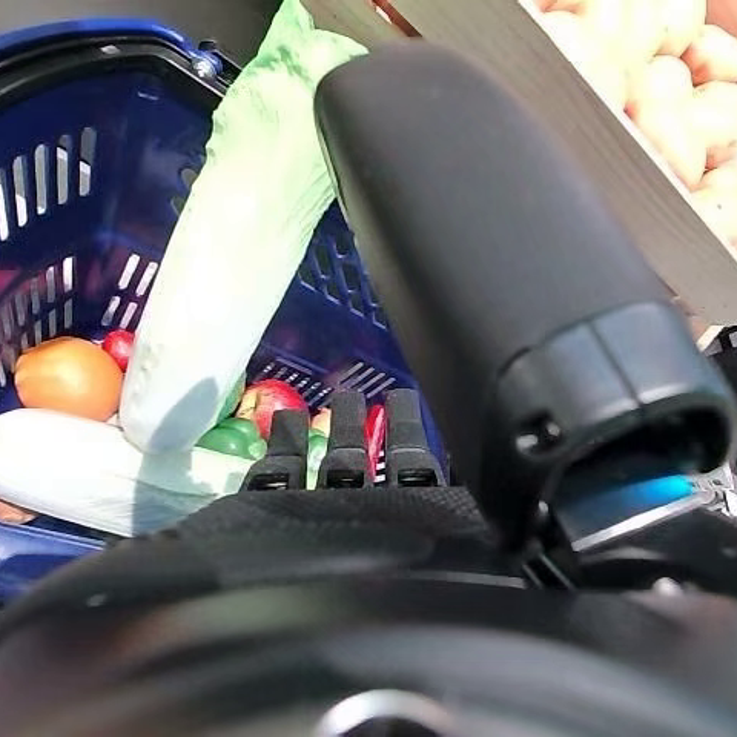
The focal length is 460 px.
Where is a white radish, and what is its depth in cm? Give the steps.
Pixel: (76, 469)
Endpoints: (91, 528), (116, 426)
Size in the image = sqrt((116 - 91)**2 + (528 - 426)**2) = 105 px
Physical size ~ 7.0 cm
Distance = focal length * physical size / size in the image = 460 * 7.0 / 105 = 30.7 cm
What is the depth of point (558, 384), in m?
0.052
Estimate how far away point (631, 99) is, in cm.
35.1
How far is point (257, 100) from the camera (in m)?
0.246
